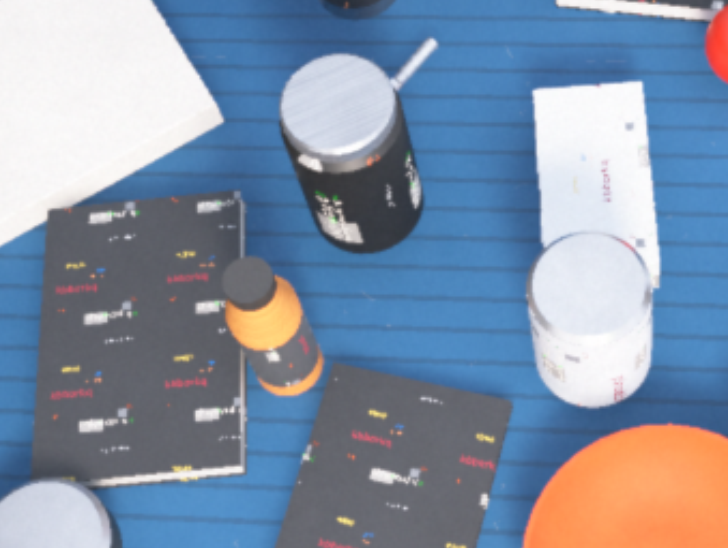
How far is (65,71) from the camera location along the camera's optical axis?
46.46 inches

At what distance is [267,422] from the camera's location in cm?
107.4

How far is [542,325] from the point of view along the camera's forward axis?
0.959 metres

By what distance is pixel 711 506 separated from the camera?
99.9 cm

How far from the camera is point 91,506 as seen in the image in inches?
40.58

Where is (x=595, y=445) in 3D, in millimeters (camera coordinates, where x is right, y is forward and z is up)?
(139, 990, -103)

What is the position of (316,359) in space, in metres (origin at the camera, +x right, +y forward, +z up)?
(-0.030, 1.068, -0.055)

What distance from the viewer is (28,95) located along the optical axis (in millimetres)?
1176

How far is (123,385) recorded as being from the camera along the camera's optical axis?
1.080 metres

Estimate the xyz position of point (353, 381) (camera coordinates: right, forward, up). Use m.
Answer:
(-0.007, 1.067, -0.069)

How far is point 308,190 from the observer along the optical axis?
1050 mm

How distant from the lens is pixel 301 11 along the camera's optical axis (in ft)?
3.955
